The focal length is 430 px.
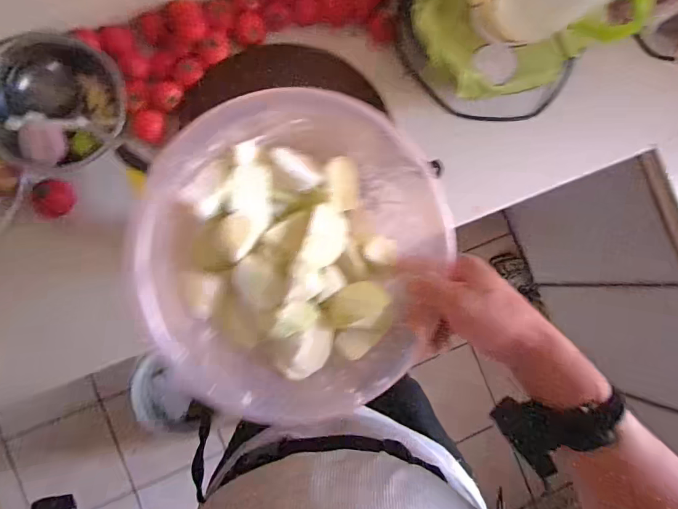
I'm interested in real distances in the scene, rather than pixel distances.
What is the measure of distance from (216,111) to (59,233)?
19.60 inches

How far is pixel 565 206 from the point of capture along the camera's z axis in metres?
1.408

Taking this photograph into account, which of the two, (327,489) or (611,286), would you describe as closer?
(327,489)

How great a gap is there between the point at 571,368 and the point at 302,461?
251 mm

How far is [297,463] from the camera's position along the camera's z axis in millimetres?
393

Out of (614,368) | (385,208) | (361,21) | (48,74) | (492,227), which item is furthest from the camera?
(492,227)

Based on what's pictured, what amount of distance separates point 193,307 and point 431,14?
556 mm

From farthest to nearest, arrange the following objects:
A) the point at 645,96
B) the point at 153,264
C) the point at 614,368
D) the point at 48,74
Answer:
1. the point at 614,368
2. the point at 645,96
3. the point at 48,74
4. the point at 153,264

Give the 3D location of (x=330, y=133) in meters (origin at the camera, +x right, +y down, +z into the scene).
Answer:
(-0.008, -0.117, 0.414)

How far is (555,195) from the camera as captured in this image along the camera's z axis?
4.659 feet

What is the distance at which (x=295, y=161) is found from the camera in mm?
414

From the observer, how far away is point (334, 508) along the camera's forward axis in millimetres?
333

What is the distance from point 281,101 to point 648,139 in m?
1.341

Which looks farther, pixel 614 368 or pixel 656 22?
pixel 614 368

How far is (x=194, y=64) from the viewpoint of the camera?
69.2 centimetres

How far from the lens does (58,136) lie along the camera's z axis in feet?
2.096

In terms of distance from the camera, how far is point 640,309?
4.108 ft

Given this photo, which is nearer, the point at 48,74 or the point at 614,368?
the point at 48,74

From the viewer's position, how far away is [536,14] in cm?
62.7

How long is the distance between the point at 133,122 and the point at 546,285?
1407 millimetres

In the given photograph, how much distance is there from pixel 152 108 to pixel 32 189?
0.219 m

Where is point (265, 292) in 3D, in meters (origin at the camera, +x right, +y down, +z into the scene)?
(-0.070, 0.036, 0.402)

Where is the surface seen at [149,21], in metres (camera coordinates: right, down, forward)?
(-0.298, -0.366, 0.671)
